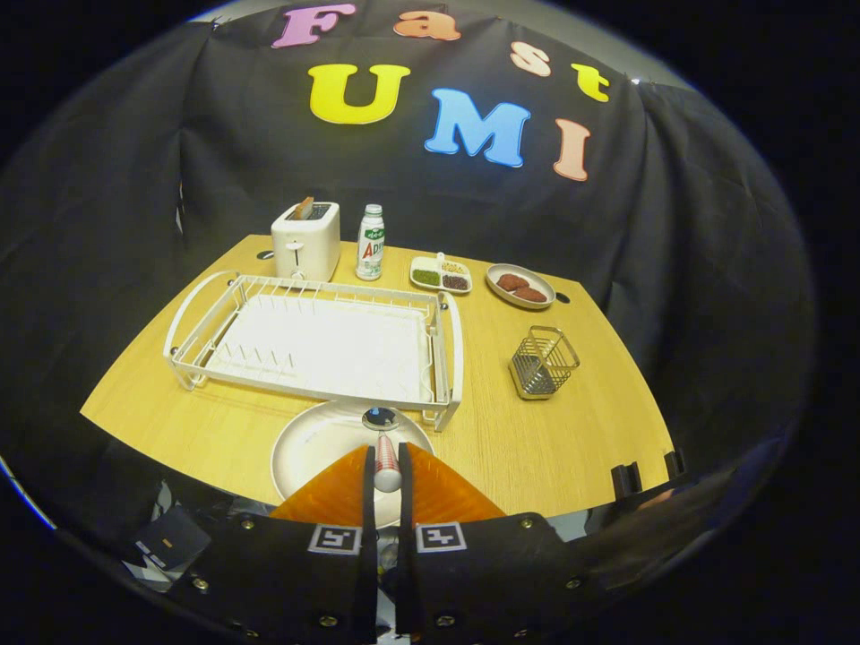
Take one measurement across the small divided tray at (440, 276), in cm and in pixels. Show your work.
Actual size ≈ 16.6 cm
Edges: (409, 266), (471, 278)
Size in the image = √((471 − 409)² + (278 − 266)²) = 63 px
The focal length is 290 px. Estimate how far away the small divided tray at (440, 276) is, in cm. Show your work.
Depth = focal length × actual size / size in the image = 290 × 16.6 / 63 = 76.4 cm
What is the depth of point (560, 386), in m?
0.422
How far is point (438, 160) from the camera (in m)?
0.781
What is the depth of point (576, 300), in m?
0.775
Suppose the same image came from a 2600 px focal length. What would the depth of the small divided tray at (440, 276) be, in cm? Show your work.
Depth = focal length × actual size / size in the image = 2600 × 16.6 / 63 = 685.1 cm
